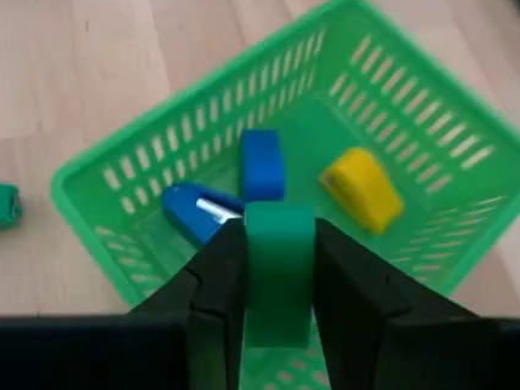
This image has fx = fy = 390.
Suppose the yellow block @ <354, 178> got nudged directly toward the blue stapler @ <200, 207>. Would it move to the right or left in the image? Left
Suppose a light puff of air blows the yellow block @ <354, 178> slightly toward the camera's right. Do the yellow block @ <354, 178> and the blue stapler end up closer together or further apart? Further apart
